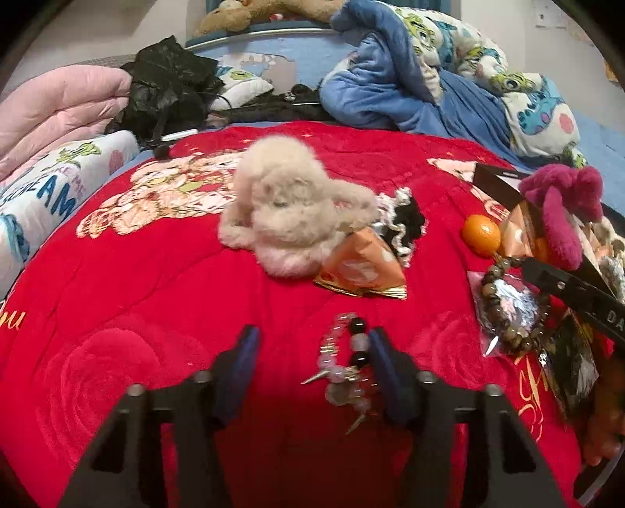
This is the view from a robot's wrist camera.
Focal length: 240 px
> How far would I have to move to get from the spot at pixel x=335, y=458 to the spot at pixel x=233, y=237 in a straight line? Use cm. Leave out the unit.
15.1
> what depth is the spot at pixel x=490, y=217 at
Use cm. Leave out the unit.
23.1
> From where this photo was taken, how far away is the spot at pixel x=335, y=458? Use cm. Leave out the unit.
7.5
> Depth to the spot at pixel x=233, y=237, please. Use cm. Leave out the unit.
16.6
> camera to the spot at pixel x=226, y=381 longer than camera to the spot at pixel x=304, y=228? Yes or no?
no
> So how far away from us is the spot at pixel x=365, y=464 in this picture? Use cm. Leave out the unit.
7.2
> What's the distance to the spot at pixel x=444, y=109 from the camera position? Use cm. Leave out the unit.
58.5
